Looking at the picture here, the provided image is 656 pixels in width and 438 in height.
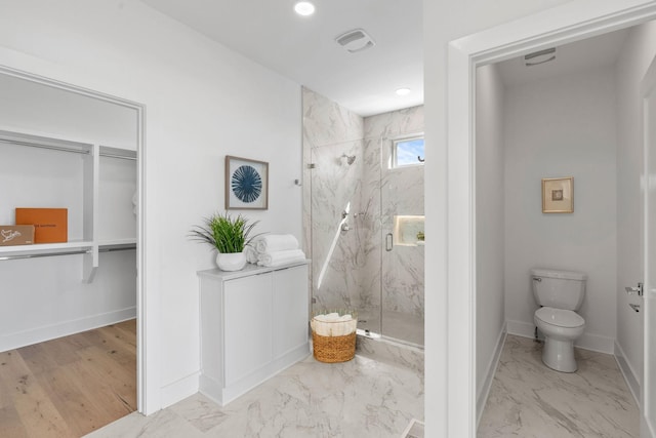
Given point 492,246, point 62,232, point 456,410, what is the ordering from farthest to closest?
point 62,232 → point 492,246 → point 456,410

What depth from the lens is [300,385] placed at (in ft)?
7.95

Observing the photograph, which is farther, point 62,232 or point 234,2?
point 62,232

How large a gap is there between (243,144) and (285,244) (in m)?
0.93

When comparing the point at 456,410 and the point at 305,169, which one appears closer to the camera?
the point at 456,410

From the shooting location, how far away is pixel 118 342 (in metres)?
3.15

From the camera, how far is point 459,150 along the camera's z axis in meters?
1.39

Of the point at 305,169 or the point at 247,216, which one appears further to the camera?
the point at 305,169

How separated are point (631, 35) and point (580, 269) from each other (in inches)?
78.9

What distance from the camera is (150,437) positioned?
6.07 feet

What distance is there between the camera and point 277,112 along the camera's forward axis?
3.05 m

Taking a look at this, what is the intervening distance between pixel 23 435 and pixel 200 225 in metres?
1.55

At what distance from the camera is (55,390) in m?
2.30

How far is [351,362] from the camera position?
2809mm

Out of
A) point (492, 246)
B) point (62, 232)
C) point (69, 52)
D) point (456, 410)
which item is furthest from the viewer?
point (62, 232)

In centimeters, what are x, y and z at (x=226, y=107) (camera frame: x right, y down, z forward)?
(-83, -90, 259)

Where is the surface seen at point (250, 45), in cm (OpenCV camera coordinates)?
(-62, -138, 255)

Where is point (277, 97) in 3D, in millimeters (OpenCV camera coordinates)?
(-483, -1152, 3045)

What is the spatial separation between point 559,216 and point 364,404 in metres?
2.65

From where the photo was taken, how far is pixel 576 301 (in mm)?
2953

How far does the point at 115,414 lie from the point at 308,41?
9.62 feet

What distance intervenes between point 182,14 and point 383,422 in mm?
2961

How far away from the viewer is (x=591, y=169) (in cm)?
304
